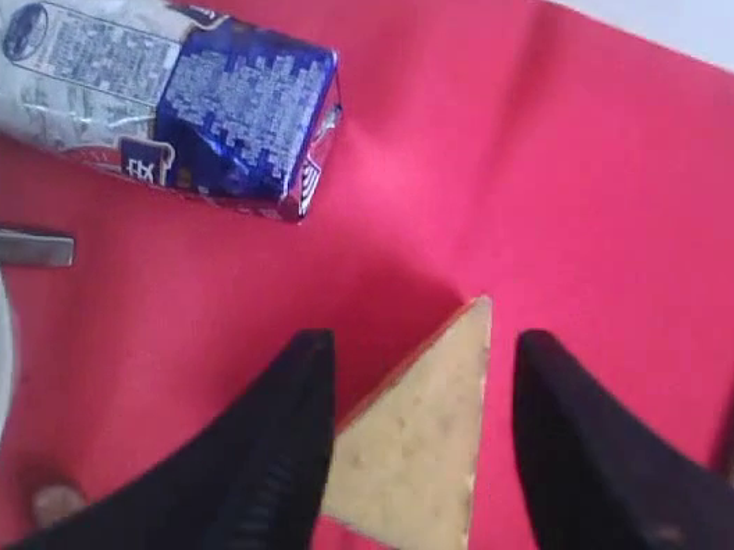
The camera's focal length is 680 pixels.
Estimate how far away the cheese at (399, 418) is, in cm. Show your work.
True span ≈ 3.3 cm
Edge pixels: (353, 413), (481, 427)
Span in the image = √((481 - 353)² + (427 - 413)²) = 129 px
Distance from the camera = focal length × true span / span in the image = 680 × 3.3 / 129 = 17.4 cm
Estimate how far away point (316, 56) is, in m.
0.178
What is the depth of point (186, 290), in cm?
20.8
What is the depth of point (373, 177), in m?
0.217
